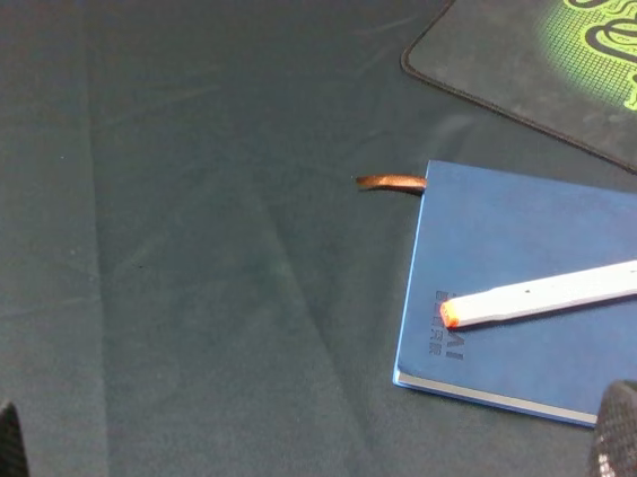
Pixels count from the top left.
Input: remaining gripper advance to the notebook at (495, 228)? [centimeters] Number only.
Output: 28
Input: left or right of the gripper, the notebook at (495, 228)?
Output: right
